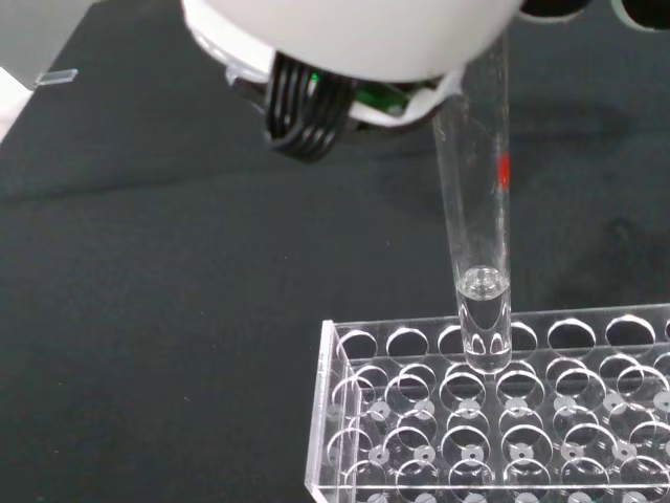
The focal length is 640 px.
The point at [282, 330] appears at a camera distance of 40.0 centimeters.
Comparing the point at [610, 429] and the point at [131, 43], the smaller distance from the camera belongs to the point at [610, 429].
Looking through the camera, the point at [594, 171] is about 42.6 centimeters away.
